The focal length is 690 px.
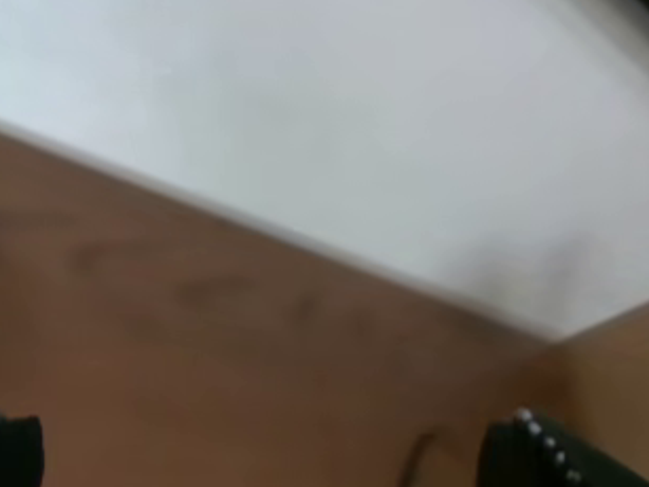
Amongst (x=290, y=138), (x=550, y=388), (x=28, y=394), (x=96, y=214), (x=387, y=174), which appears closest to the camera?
(x=28, y=394)

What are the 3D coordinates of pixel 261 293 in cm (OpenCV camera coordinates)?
(-6.4, 4.8, 67.9)

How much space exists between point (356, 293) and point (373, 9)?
36.3cm

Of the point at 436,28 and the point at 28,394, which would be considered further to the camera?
the point at 436,28

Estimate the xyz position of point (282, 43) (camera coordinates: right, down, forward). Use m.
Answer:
(-0.033, -0.154, 0.522)

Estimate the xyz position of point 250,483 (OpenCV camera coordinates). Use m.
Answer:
(-0.062, 0.194, 0.565)

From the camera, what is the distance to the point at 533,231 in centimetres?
82.3

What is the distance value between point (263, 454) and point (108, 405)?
0.15 m

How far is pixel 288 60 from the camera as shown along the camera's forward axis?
53.7 centimetres

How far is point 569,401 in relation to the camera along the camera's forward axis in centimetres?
103.2

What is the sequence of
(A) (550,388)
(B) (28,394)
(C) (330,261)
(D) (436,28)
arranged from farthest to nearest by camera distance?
(A) (550,388), (C) (330,261), (D) (436,28), (B) (28,394)

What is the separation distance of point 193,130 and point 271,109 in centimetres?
7.1

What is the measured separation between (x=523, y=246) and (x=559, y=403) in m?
0.29

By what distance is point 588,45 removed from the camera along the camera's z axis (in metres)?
0.58

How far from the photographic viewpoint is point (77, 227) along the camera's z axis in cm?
55.7

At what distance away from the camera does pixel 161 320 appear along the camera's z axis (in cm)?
57.5

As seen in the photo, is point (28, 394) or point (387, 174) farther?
point (387, 174)

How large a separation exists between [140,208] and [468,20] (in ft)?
1.06

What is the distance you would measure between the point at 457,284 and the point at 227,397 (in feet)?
1.36

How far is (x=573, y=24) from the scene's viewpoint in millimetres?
560

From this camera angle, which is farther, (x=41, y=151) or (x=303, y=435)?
(x=303, y=435)

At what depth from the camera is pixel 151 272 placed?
0.59 meters

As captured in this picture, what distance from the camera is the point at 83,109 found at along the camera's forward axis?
54.3 centimetres
